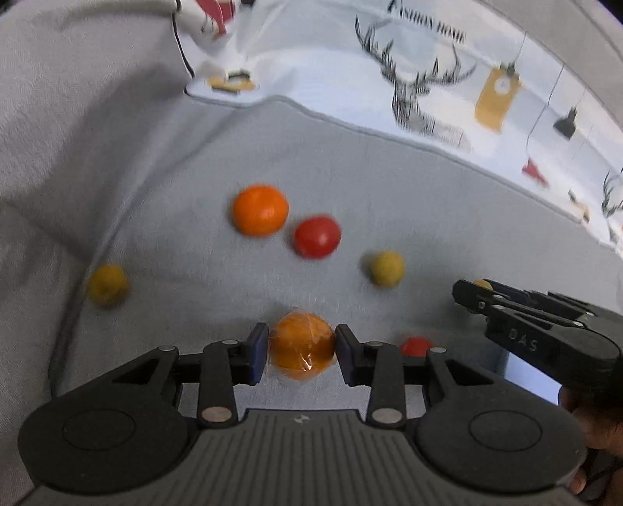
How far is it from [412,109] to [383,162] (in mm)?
140

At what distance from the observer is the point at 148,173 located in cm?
21.7

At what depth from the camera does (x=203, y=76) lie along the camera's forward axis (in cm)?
26.5

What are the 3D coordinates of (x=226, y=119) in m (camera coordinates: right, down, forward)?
(-0.076, -0.138, 0.252)

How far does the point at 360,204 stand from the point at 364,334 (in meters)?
0.110

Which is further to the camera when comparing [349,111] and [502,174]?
[502,174]

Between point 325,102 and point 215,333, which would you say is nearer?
point 215,333

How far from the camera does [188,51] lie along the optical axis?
20.8cm

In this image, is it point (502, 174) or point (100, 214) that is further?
point (502, 174)

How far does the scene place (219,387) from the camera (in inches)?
2.86

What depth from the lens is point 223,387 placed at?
73 millimetres

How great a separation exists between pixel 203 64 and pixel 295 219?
0.202 meters

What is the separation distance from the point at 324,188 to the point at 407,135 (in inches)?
5.98

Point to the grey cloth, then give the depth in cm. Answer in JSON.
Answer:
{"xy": [389, 187], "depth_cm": 26.0}

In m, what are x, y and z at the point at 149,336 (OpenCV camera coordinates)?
(-0.100, 0.048, 0.163)

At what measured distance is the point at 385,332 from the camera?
0.656 ft

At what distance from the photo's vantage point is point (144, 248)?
7.38 inches

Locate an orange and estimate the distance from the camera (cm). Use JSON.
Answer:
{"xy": [301, 346], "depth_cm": 13.8}

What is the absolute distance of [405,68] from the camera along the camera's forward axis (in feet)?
1.105
